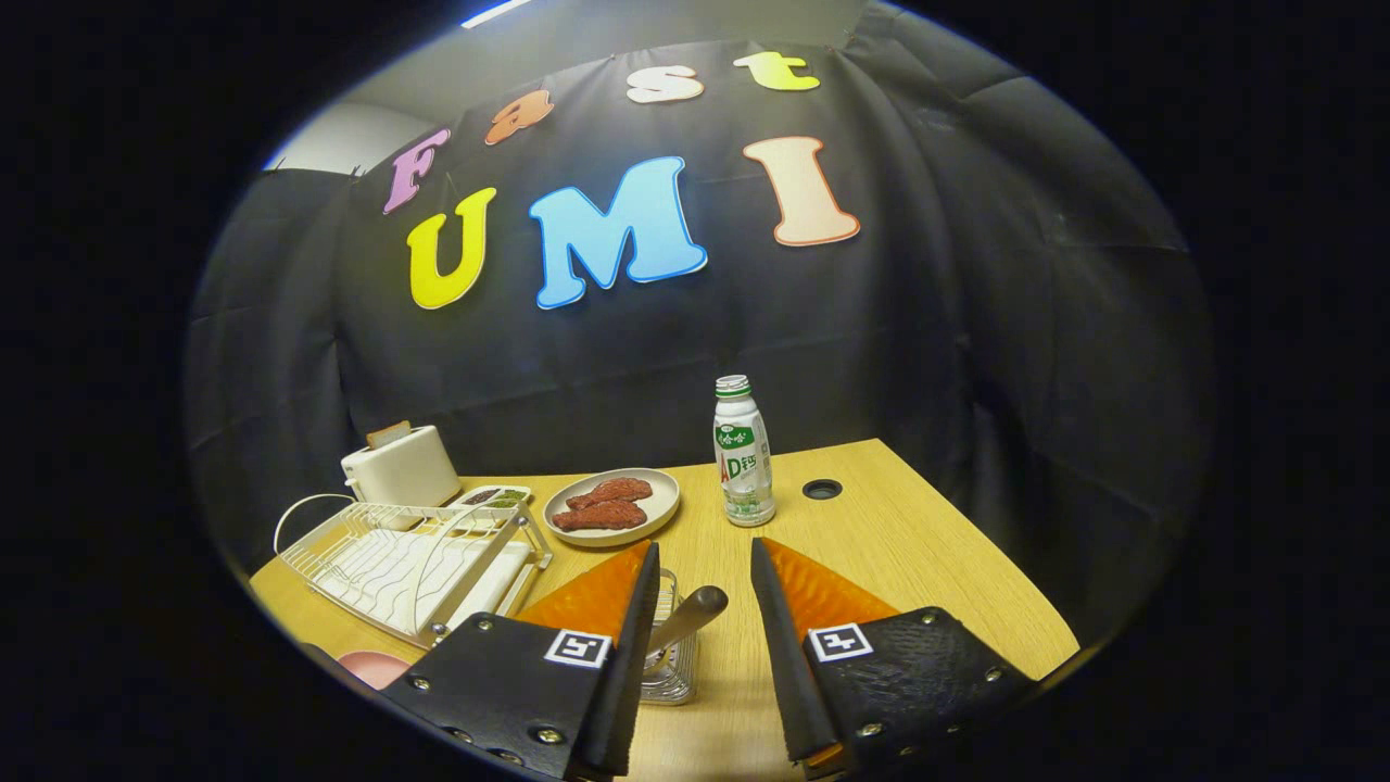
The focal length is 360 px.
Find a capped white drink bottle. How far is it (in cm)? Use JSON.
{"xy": [743, 451], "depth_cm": 37.2}
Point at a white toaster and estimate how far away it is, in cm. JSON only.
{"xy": [404, 467], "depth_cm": 44.0}
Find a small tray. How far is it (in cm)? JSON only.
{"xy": [494, 497], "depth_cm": 52.5}
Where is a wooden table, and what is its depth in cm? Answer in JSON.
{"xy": [892, 542], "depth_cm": 30.2}
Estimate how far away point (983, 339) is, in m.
0.51
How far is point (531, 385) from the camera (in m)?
0.64
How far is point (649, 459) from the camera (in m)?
0.66
